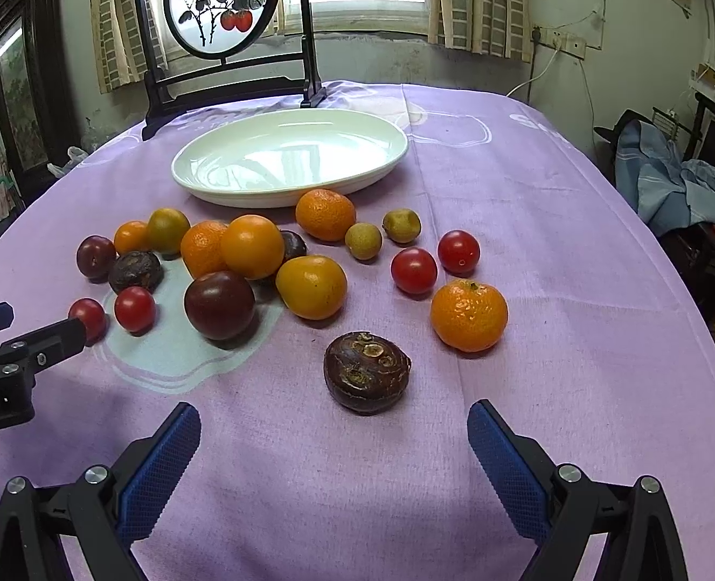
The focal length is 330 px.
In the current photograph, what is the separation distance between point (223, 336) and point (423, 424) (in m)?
0.114

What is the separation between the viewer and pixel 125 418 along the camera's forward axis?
14.1 centimetres

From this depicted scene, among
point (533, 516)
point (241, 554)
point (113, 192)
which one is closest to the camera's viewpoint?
point (533, 516)

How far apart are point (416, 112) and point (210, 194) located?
0.368m

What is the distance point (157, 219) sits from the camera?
0.753ft

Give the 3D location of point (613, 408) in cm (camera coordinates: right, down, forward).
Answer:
(14.9, 6.4, 13.9)

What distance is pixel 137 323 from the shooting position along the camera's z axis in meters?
0.177

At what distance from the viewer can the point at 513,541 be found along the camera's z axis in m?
0.102

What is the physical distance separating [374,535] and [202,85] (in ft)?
4.786

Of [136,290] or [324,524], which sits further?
[136,290]

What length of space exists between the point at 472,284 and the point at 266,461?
5.40 inches

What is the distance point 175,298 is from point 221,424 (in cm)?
10.6

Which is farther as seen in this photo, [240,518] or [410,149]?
[410,149]

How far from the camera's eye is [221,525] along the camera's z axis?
4.29 inches

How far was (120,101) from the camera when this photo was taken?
3.427 feet

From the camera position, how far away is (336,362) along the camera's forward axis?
149 mm

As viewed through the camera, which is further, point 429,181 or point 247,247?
point 429,181

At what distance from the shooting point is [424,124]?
0.430 m

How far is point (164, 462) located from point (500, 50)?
1160mm

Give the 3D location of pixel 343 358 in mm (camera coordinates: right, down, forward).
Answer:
(-6, 31, 150)

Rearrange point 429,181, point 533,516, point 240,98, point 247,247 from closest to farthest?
point 533,516 < point 247,247 < point 429,181 < point 240,98

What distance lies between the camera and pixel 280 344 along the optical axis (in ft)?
0.594

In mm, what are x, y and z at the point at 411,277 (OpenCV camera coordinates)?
(32, -8, 197)
